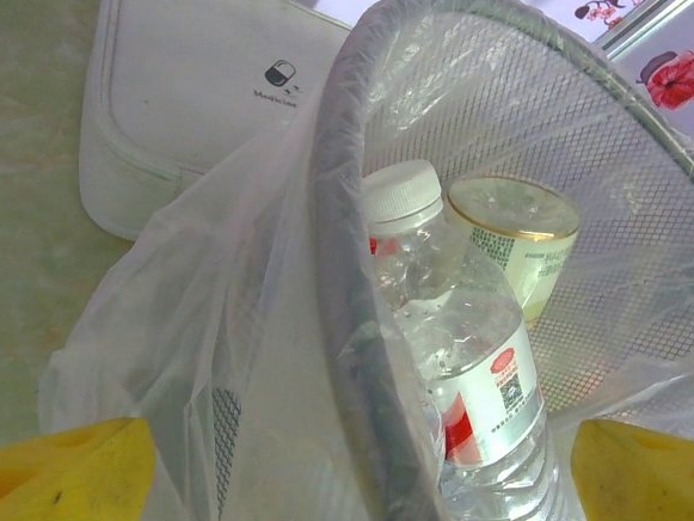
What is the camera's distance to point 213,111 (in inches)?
12.69

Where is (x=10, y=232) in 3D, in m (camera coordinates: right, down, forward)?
(-0.217, -0.018, 0.304)

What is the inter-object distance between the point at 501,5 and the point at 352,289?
140mm

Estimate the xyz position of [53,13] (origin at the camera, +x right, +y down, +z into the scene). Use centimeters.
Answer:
(-24.4, -20.5, 39.4)

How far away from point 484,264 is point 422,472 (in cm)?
14.6

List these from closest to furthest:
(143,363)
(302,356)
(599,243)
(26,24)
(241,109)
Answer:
(302,356)
(143,363)
(599,243)
(241,109)
(26,24)

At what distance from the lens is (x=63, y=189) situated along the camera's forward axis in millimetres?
336

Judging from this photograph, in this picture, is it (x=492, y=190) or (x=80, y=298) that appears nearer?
(x=492, y=190)

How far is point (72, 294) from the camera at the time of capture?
309 millimetres

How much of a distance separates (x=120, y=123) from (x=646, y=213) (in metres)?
0.30

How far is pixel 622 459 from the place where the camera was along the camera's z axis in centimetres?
7.8

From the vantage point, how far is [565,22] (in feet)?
2.12

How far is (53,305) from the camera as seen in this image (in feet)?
0.98

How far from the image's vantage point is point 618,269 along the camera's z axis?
0.816ft

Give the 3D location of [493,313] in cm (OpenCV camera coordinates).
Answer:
(5.9, 2.1, 18.6)

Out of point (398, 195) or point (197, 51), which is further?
point (197, 51)

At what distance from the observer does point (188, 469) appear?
3.92 inches

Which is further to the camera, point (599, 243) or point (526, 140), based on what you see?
point (599, 243)

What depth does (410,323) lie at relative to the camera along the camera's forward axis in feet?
0.59

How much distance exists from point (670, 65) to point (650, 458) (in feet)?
2.52

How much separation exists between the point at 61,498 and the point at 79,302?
10.84 inches

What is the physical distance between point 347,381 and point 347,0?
568 millimetres

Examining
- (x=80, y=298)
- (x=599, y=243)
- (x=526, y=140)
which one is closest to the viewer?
(x=526, y=140)
